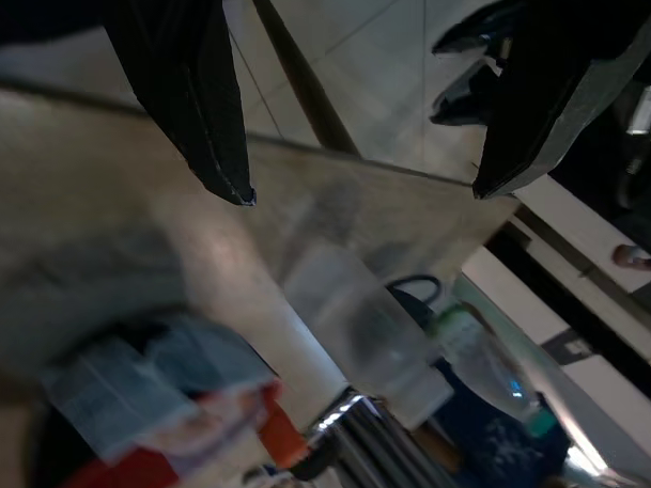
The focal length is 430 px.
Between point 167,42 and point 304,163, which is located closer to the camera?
point 167,42

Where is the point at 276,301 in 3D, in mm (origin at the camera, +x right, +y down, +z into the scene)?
(-36, 42, 307)

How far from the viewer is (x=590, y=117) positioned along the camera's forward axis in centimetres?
7.6

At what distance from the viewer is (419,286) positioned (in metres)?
0.528

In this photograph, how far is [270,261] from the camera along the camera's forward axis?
266mm

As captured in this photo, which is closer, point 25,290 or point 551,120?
point 551,120

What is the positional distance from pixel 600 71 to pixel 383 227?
0.262 metres

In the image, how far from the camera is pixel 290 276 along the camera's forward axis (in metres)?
0.294

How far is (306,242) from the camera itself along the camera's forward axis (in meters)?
0.276

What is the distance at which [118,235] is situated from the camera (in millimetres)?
173

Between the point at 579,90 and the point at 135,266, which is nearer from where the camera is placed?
the point at 579,90

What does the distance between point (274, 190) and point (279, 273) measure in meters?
0.084

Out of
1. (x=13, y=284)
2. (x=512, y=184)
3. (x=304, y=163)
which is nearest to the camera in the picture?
(x=512, y=184)

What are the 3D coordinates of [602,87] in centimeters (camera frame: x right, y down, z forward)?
(4.6, -2.6, 7.0)

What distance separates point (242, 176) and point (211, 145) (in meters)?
0.020

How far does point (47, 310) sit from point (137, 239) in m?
0.049

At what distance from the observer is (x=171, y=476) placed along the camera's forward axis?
0.250m

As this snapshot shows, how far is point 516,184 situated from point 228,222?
0.486ft

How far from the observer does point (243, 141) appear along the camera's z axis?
0.100 m

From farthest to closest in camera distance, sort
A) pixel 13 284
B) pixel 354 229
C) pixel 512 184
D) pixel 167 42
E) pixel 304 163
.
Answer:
1. pixel 354 229
2. pixel 304 163
3. pixel 13 284
4. pixel 512 184
5. pixel 167 42

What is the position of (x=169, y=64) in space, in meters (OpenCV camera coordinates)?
(-0.025, -0.028, 0.067)

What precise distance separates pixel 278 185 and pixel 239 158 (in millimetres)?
114

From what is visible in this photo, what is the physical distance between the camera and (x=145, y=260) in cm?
19.4
